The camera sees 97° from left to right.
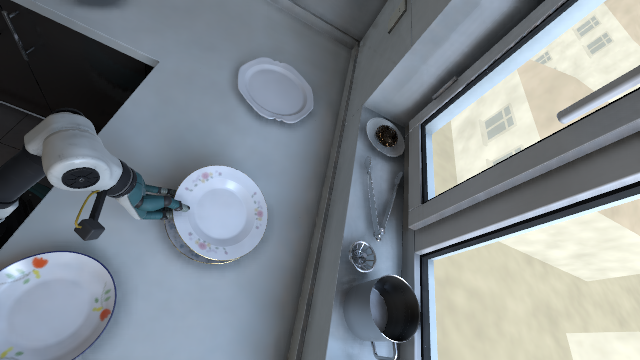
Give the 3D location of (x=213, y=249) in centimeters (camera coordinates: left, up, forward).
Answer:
(23.6, -15.4, 63.6)

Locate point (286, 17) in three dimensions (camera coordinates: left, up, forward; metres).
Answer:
(0.144, 0.697, 1.231)

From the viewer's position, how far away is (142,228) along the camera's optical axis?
63.8cm

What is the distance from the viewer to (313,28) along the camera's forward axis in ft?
4.21

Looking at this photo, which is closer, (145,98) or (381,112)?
(145,98)

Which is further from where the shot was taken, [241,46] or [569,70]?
[569,70]

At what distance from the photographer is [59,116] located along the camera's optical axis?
433mm

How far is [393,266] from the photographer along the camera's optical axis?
26.91 inches

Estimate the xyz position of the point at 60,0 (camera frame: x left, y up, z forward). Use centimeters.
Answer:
(72.5, 50.2, 80.2)

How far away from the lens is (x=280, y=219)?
31.27 inches

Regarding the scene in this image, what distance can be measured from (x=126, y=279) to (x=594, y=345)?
44.582 feet

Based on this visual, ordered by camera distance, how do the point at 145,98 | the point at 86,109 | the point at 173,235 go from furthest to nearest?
the point at 86,109, the point at 145,98, the point at 173,235

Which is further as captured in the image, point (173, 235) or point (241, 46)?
point (241, 46)

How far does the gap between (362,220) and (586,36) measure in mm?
25786

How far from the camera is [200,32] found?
977 millimetres

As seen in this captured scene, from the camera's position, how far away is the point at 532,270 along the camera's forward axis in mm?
10744

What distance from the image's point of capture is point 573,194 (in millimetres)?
413

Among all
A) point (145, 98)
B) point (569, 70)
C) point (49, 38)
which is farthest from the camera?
point (569, 70)

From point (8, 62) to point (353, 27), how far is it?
1.30 meters

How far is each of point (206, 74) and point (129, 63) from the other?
9.86 inches

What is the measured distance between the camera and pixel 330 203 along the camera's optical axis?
2.731 feet

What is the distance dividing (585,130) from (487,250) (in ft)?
37.66

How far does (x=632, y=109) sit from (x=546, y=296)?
13443 mm
